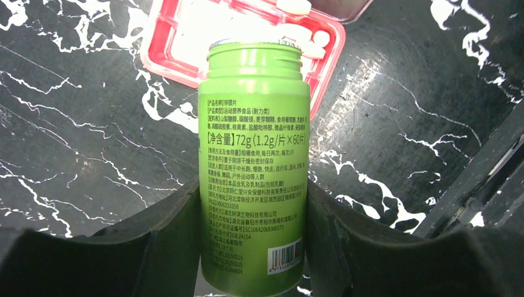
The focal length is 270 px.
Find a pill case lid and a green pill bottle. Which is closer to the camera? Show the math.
Pill case lid: pixel (188, 23), depth ≈ 17.1 cm
Green pill bottle: pixel (253, 91), depth ≈ 9.6 cm
Depths: 9.6 < 17.1
Closer: green pill bottle
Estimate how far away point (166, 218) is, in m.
0.088
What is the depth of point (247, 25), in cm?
16.9
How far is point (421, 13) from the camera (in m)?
0.168
